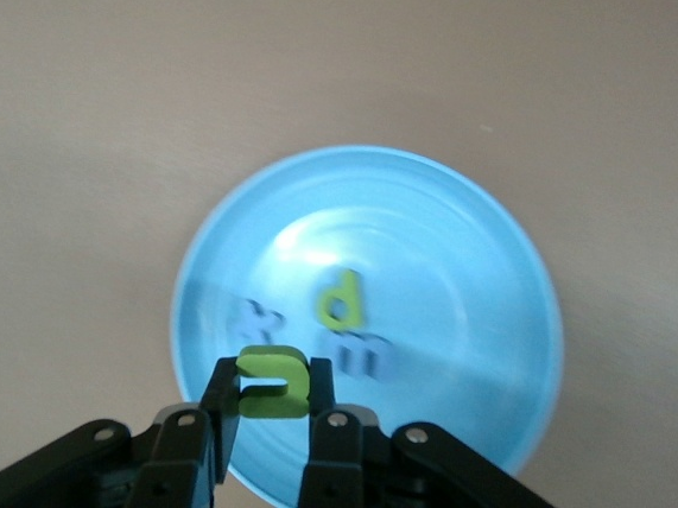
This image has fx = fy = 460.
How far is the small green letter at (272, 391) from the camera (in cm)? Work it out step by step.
True size ≈ 2.4 cm
Edge pixels: (272, 347), (272, 418)
Size in pixels = 418 − 347 = 71 px
Distance = focal length × true size / size in pixels = 460 × 2.4 / 71 = 15.5 cm
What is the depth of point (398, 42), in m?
0.266
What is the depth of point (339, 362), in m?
0.257
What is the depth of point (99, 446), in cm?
10.5
